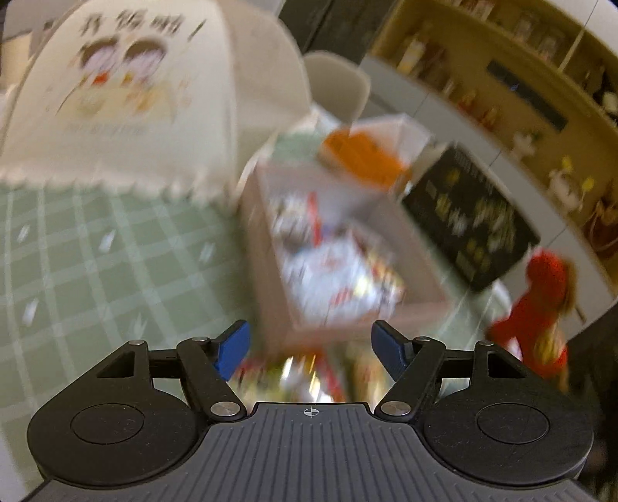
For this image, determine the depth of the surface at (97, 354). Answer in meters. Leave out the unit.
0.170
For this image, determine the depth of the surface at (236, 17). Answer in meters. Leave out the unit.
0.428
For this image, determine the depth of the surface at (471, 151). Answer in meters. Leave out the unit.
1.038
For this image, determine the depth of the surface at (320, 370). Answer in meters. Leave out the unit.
0.248
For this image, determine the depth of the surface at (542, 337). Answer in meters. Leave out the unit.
0.313
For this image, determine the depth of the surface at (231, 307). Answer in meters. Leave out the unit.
0.255
